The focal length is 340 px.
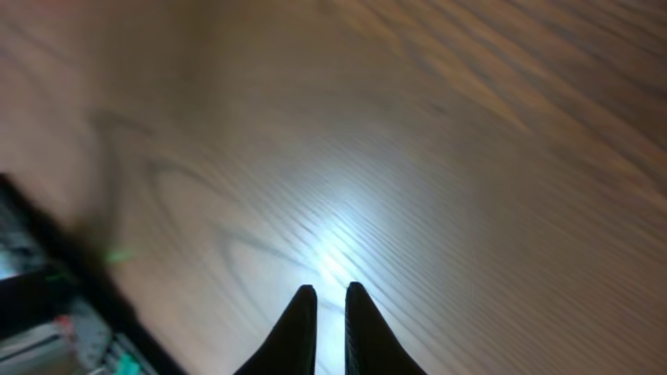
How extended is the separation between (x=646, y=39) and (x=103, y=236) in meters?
0.511

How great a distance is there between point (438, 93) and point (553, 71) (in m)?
0.070

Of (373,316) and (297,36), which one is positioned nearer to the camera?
(373,316)

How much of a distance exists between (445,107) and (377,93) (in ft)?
0.166

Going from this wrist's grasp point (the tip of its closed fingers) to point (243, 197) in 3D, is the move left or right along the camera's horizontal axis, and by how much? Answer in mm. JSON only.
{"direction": "left", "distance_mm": 80}

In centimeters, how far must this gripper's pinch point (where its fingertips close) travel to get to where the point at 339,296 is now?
19.5

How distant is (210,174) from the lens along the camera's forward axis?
323 mm

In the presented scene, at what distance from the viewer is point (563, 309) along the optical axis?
0.718 ft

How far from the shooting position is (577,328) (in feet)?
0.711

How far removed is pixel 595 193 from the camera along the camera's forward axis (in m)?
0.207

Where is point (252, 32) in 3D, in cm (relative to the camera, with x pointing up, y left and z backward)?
(13.2, 6.7, -29.0)

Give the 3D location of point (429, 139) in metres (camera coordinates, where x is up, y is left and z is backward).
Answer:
(0.034, -0.071, -0.242)

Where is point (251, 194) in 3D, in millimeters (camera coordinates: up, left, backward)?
(-8, 71, -306)

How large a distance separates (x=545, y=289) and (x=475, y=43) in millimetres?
170

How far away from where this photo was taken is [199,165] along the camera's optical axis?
32.7cm

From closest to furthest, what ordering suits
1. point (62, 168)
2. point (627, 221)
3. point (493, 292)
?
point (627, 221), point (493, 292), point (62, 168)

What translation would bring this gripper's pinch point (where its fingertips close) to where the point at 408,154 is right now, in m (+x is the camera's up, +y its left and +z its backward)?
(0.058, -0.057, -0.154)

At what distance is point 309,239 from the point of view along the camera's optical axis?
0.288 meters

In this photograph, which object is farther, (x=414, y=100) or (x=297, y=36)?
(x=297, y=36)

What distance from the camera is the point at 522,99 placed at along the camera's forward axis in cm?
21.7

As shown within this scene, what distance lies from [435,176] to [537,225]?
0.072 metres

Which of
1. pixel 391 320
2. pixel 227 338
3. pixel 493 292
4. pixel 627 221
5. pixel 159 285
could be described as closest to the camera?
pixel 627 221

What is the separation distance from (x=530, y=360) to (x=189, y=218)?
0.313m

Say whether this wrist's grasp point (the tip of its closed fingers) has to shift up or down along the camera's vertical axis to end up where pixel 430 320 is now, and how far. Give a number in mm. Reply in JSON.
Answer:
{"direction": "down", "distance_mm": 66}

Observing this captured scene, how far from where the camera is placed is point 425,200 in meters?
0.247

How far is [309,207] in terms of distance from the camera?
285 millimetres
